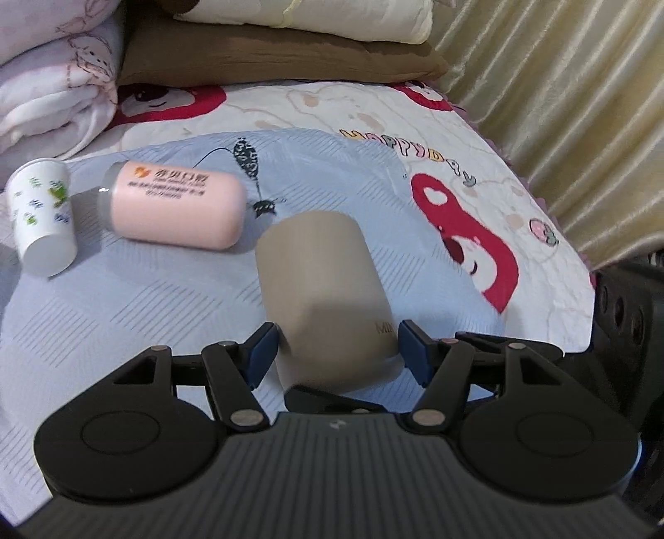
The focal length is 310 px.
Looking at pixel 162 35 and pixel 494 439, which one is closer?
pixel 494 439

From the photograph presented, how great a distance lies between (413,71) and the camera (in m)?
0.573

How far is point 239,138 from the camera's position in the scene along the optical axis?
326 millimetres

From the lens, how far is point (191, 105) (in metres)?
0.373

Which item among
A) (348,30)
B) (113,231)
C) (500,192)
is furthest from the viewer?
(500,192)

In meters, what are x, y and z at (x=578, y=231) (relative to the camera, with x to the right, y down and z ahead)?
(0.635, -0.066, 0.625)

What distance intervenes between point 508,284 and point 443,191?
173 millimetres

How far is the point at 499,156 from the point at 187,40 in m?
0.640

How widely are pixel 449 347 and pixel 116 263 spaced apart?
245 millimetres

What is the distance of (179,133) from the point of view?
330 mm

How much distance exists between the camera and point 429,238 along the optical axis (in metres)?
0.345

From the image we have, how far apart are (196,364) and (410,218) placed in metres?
0.302

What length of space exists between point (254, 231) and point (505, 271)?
339 millimetres

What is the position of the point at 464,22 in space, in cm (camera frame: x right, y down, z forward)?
(46.1, -84.2, 79.7)

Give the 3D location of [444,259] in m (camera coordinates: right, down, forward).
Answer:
(0.122, 0.003, 0.334)

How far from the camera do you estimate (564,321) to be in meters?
0.385

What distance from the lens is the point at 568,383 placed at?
62mm

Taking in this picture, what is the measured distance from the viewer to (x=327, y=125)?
439mm

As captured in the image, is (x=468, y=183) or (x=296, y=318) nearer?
(x=296, y=318)

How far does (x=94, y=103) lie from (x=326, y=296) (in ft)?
1.120

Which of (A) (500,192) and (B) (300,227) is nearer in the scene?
(B) (300,227)

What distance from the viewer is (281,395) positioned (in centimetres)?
19.7

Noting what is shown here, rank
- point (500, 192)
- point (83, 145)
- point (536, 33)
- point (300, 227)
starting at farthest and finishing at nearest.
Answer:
point (536, 33), point (500, 192), point (83, 145), point (300, 227)
